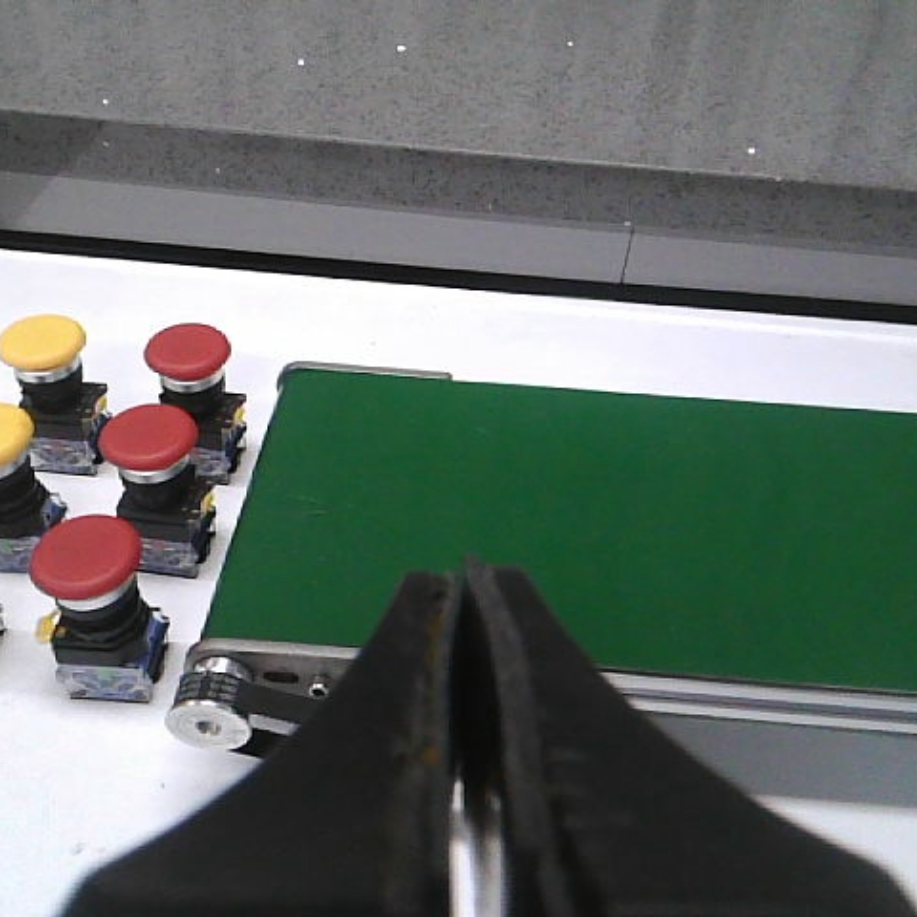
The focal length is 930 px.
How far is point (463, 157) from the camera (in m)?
0.547
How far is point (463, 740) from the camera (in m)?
0.109
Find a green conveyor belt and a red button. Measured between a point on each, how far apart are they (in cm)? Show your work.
Green conveyor belt: pixel (715, 539), depth ≈ 36.5 cm
Red button: pixel (86, 554), depth ≈ 33.8 cm
Difference across the image ≈ 23.3 cm
Depth difference = 36.5 - 33.8 = 2.7 cm
Straight-line distance = √(difference across the image² + depth difference²) = √(23.3² + 2.7²) = 23.5 cm
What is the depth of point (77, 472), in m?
0.468
